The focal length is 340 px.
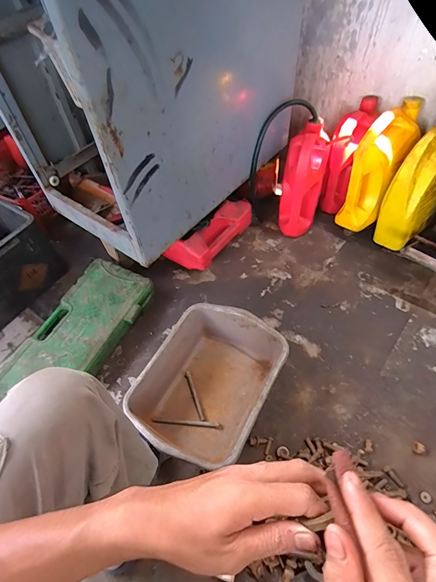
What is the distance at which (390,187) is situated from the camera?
95.3 centimetres

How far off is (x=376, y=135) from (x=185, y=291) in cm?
64.9

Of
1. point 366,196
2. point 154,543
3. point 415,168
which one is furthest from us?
point 366,196

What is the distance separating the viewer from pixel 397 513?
0.20 meters

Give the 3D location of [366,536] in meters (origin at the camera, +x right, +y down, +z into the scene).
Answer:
(0.082, 0.136, 0.182)

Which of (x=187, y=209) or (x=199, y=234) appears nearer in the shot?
(x=187, y=209)

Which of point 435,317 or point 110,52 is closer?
point 110,52

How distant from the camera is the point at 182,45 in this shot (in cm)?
69.7

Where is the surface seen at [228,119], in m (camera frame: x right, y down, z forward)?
(0.022, -0.394, 0.817)

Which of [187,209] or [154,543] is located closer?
[154,543]

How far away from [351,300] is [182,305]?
0.48m

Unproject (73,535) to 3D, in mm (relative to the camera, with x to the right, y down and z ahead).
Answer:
(-104, 175, 227)

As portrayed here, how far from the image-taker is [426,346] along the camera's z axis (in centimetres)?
86.2

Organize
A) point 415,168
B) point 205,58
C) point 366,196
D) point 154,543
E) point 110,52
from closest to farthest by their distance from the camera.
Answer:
1. point 154,543
2. point 110,52
3. point 205,58
4. point 415,168
5. point 366,196

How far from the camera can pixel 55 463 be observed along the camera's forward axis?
0.31 m

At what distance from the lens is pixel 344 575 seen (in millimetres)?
177

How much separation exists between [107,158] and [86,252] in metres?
0.64

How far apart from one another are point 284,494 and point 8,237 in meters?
0.93

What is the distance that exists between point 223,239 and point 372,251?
1.494 feet

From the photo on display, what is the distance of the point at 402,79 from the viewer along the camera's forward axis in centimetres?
94.9

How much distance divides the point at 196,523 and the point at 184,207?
2.417 ft

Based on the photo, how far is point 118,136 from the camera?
1.988ft

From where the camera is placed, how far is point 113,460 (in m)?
0.38
